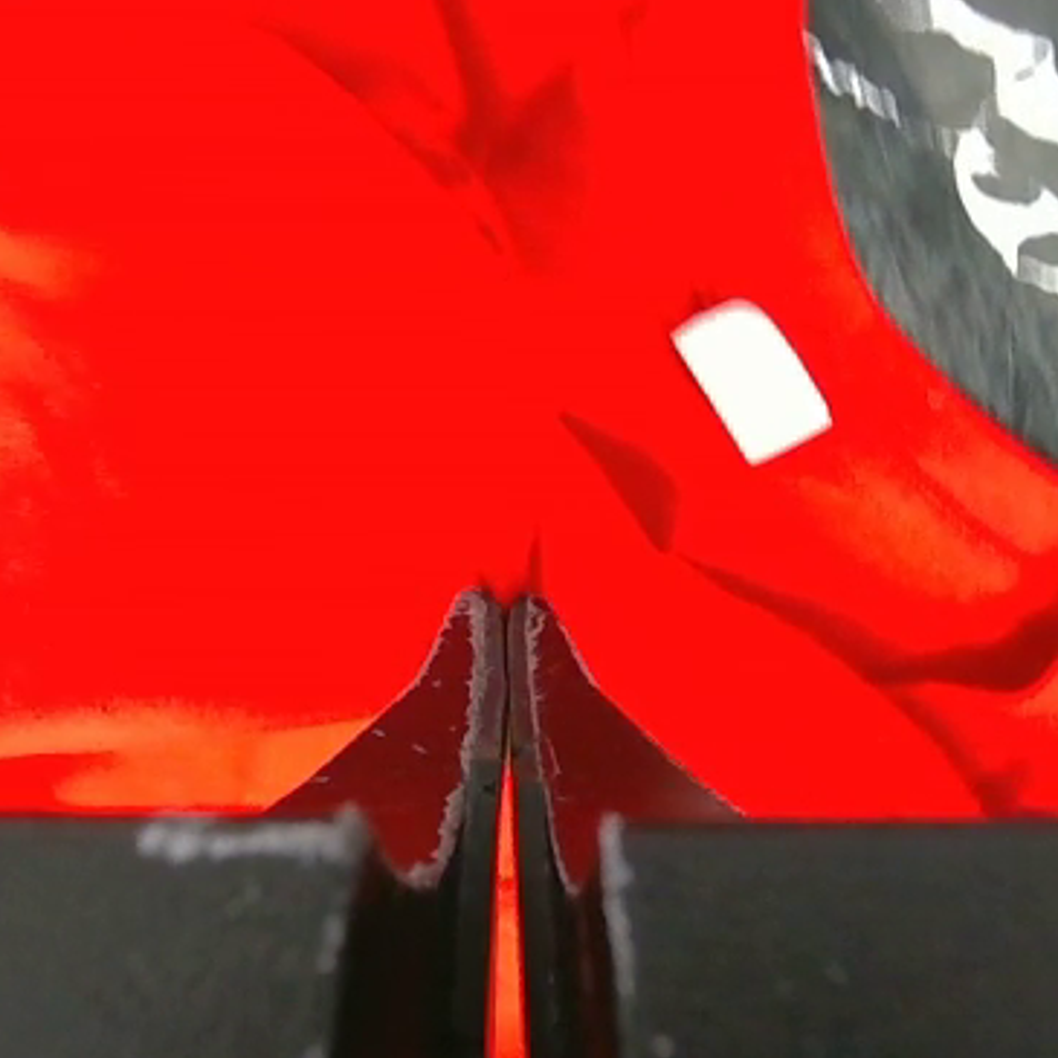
Operator: If you faced the camera, which of your ears, right or left, would be nearer to the red cloth @ (239, 239)? Format: JSON
Robot: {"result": "right"}
Operator: Facing the same way as the lens, would the small white label @ (769, 404) be off to your right or left? Format: JSON
Robot: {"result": "right"}
